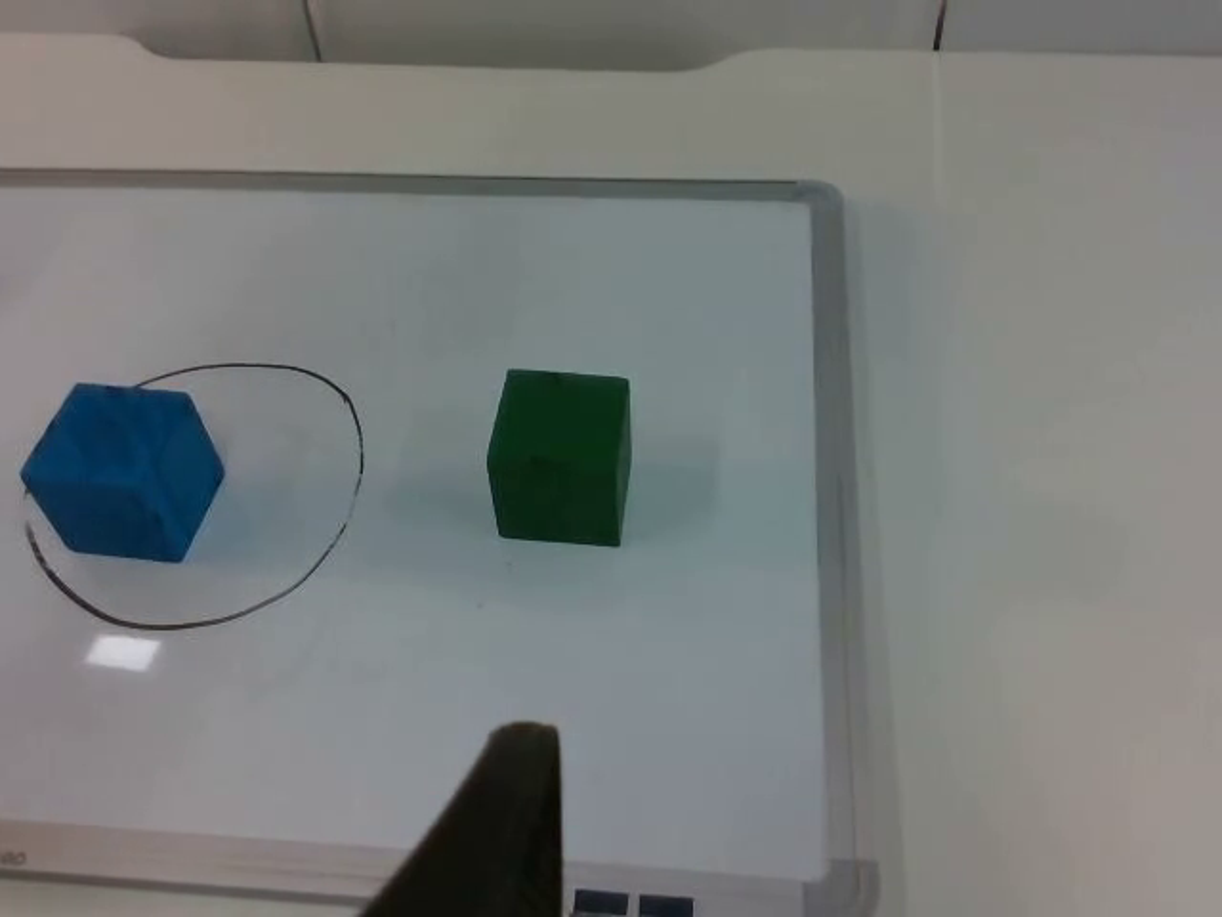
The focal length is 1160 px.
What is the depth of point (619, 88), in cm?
69.4
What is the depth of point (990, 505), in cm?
47.8
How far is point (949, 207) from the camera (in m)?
0.60
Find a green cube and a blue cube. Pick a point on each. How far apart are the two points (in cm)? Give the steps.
Green cube: pixel (558, 457), depth ≈ 43.2 cm
Blue cube: pixel (125, 472), depth ≈ 43.9 cm
Offset across the image ≈ 16.2 cm
Depth offset = 43.9 - 43.2 = 0.7 cm
Total distance = sqrt(offset across the image^2 + depth offset^2) = sqrt(16.2^2 + 0.7^2) = 16.2 cm
